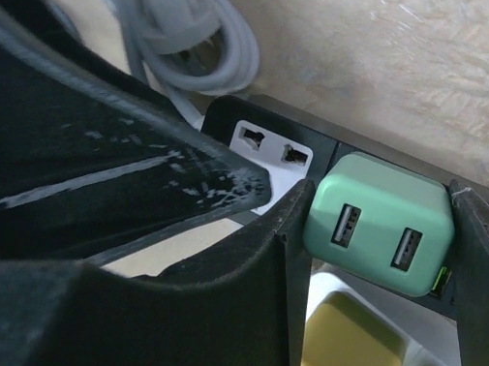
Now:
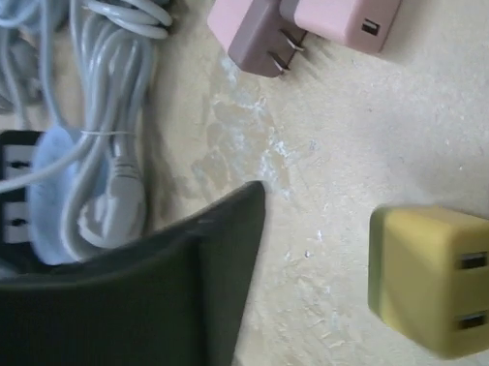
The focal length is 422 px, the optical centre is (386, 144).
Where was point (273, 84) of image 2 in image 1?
out of view
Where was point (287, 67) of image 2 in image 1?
out of view
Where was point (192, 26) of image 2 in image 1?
out of view
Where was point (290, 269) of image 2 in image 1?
out of view
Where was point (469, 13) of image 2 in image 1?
out of view
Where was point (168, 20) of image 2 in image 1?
out of view
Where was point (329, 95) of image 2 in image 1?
out of view
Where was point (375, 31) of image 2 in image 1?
out of view
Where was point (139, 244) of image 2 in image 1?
on the gripper
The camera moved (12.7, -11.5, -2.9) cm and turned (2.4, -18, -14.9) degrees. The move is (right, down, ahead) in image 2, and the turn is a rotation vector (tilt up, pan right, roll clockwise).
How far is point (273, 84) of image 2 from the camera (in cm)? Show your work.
In image 1: out of view, so can't triangulate
Estimated depth ~ 22.8 cm
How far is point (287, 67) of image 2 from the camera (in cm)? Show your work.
In image 1: out of view, so can't triangulate
Estimated depth ~ 21.8 cm
